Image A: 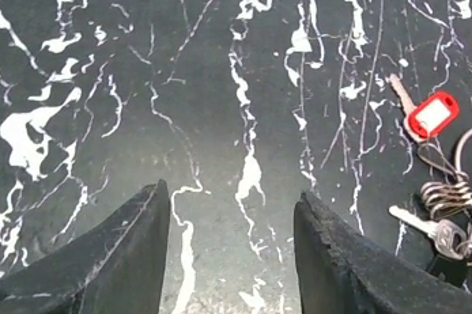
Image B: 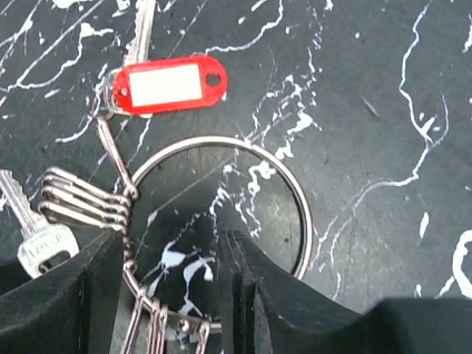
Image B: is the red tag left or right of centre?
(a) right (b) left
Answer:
(b)
